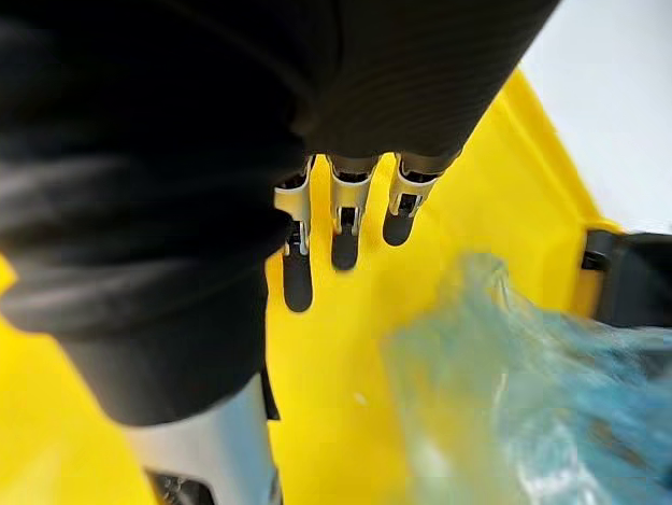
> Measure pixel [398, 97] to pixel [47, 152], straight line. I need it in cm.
roughly 5.6 cm
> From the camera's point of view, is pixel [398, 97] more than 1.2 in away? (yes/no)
yes
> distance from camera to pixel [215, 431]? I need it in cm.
roughly 6.2 cm
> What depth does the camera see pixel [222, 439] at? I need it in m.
roughly 0.063 m
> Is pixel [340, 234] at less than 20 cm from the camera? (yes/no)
yes
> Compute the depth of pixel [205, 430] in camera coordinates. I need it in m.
roughly 0.061 m
